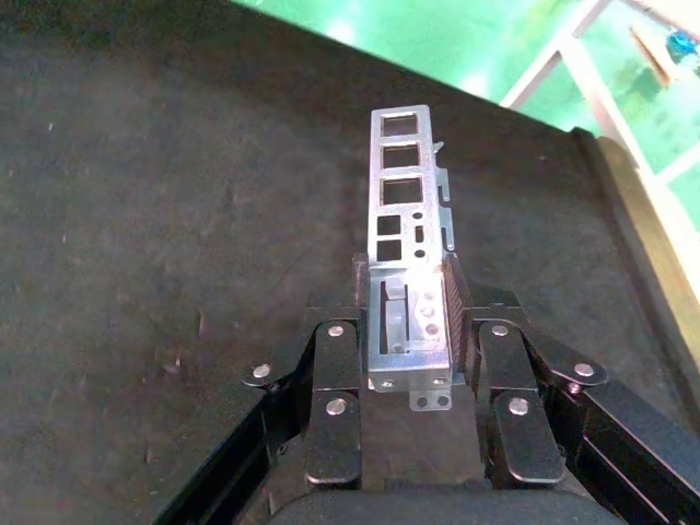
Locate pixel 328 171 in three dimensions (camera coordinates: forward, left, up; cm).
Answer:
(25.8, 1.1, 4.9)

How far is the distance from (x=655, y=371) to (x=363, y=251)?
209 mm

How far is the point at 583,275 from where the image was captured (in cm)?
30.7

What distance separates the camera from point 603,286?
1.020ft

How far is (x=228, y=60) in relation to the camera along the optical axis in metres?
0.266

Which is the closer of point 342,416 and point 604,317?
point 342,416

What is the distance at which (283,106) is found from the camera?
26.7 cm

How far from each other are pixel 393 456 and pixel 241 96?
0.195 meters

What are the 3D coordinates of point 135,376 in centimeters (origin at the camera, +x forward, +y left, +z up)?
(17.2, 7.6, -4.0)

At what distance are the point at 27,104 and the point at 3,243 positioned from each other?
0.066 metres

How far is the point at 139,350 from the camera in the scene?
17.7 cm

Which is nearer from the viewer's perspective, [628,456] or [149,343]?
[628,456]

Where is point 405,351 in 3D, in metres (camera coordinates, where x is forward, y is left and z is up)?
(0.151, -0.018, -0.028)

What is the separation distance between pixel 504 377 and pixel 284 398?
0.049m

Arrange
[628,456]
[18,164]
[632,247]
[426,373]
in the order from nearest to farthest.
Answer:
[628,456] → [426,373] → [18,164] → [632,247]

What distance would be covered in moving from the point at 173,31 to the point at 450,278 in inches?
8.27

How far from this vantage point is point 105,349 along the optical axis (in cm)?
17.3

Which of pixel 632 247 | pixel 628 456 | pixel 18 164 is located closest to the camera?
pixel 628 456

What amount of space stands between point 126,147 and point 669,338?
13.71 inches

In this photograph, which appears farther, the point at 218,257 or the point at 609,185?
the point at 609,185

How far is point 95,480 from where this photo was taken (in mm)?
154

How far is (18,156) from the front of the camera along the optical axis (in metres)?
0.193

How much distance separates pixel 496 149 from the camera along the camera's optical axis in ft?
1.105
